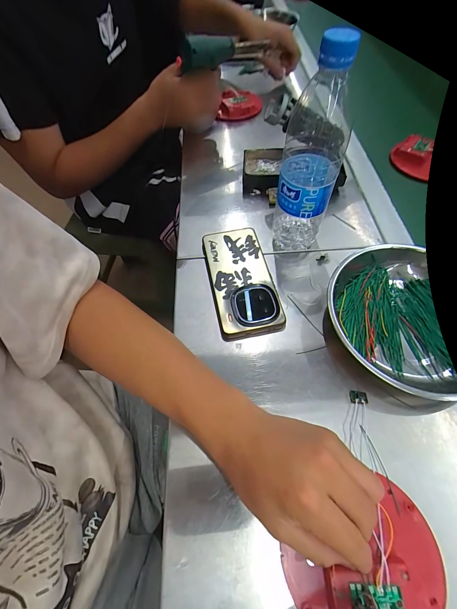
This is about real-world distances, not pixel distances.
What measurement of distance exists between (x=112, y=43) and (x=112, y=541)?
0.890 metres

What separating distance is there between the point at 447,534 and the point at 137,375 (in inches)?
12.03

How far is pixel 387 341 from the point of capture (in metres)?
0.325

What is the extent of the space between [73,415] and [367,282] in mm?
379

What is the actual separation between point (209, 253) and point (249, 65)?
2.105ft

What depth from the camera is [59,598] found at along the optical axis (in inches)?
9.38

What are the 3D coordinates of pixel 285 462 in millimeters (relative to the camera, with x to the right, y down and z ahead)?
(41, 114, 205)

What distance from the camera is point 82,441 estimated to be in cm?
31.2

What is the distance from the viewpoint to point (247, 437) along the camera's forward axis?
0.768ft

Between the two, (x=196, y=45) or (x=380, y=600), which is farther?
(x=196, y=45)

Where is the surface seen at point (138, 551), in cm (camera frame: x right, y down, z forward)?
(-11.6, 31.8, 36.7)

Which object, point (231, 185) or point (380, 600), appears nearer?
point (380, 600)

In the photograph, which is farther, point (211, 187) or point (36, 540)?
point (211, 187)

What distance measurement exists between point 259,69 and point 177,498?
1.034 metres

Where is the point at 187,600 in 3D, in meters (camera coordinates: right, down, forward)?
(-0.064, 0.458, 0.441)

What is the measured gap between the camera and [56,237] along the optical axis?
27.1 cm

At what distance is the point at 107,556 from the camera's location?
29.9 cm

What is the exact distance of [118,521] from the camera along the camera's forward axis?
12.59 inches

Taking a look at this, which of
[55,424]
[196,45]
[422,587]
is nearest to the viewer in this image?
[422,587]

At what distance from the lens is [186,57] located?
0.462 meters

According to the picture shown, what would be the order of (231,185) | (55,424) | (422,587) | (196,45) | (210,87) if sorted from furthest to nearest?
(231,185) → (210,87) → (196,45) → (55,424) → (422,587)

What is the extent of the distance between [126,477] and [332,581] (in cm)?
24.2

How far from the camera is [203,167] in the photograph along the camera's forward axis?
0.635 meters
